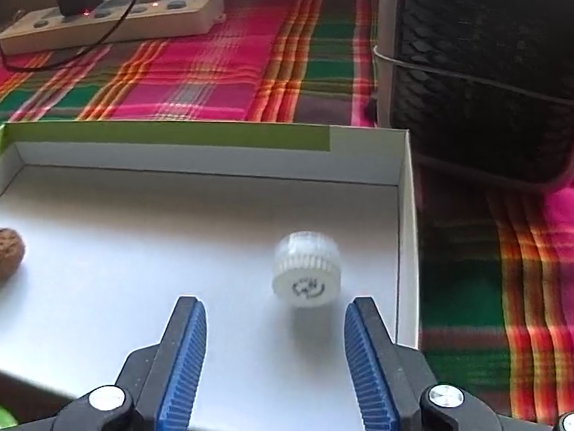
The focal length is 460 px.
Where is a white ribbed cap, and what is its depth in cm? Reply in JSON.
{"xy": [304, 258], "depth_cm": 16.9}
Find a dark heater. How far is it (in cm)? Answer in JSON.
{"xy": [498, 20], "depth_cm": 16.6}
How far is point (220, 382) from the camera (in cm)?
16.2
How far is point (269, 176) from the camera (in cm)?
23.9
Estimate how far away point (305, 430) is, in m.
0.14
